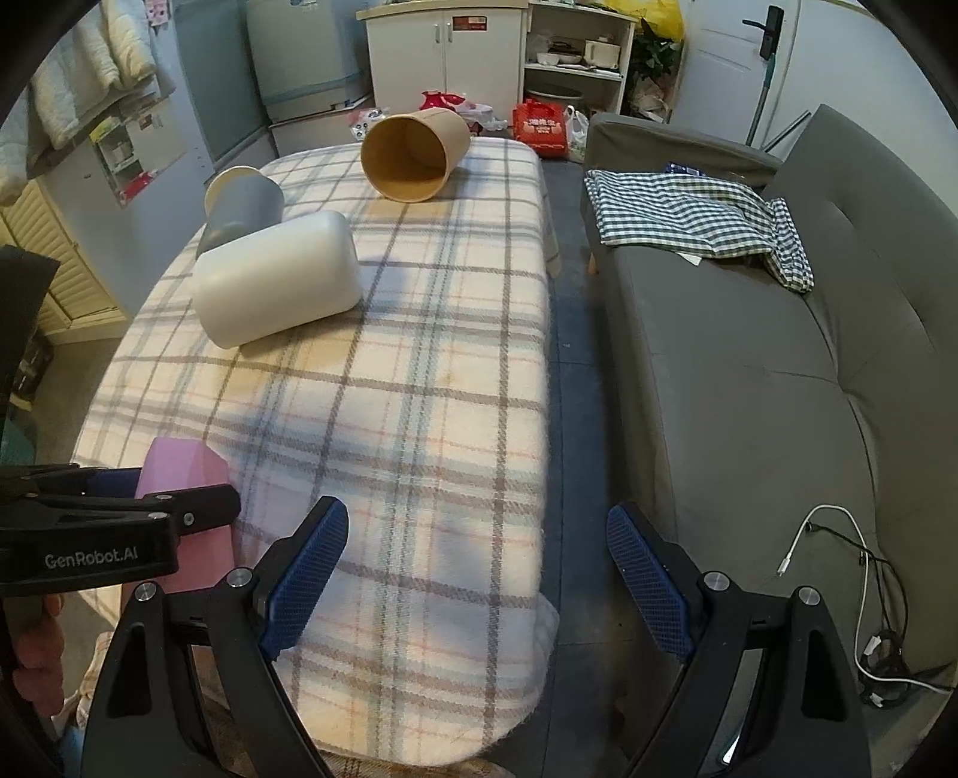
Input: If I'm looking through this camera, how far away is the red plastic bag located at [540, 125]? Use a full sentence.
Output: In this image, the depth of the red plastic bag located at [540, 125] is roughly 126.8 cm.
